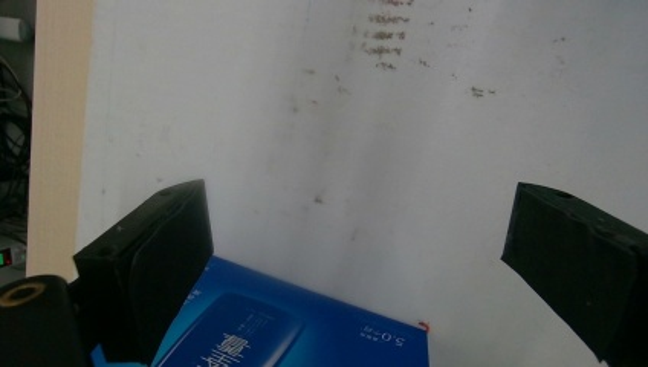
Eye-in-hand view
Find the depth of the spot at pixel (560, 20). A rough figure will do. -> 0.22 metres
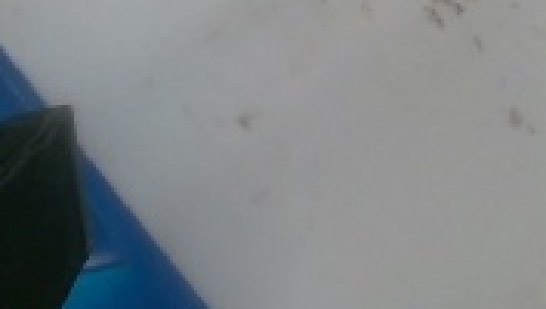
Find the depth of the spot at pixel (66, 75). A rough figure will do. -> 0.39 metres
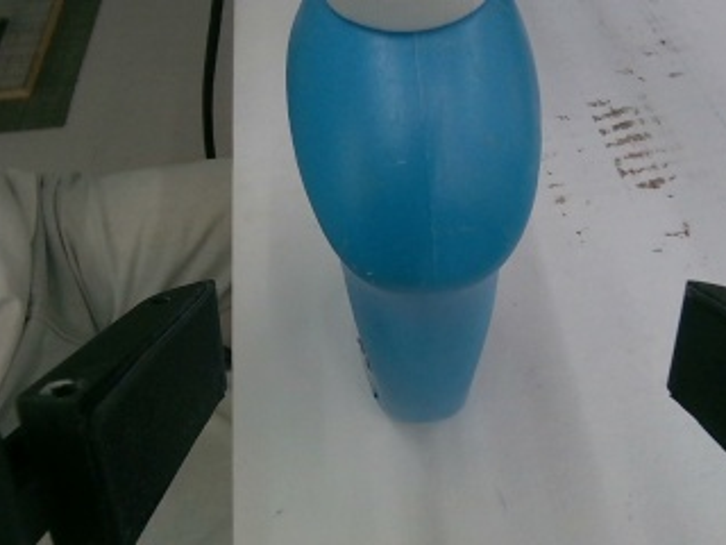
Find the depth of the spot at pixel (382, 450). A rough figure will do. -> 0.22 metres
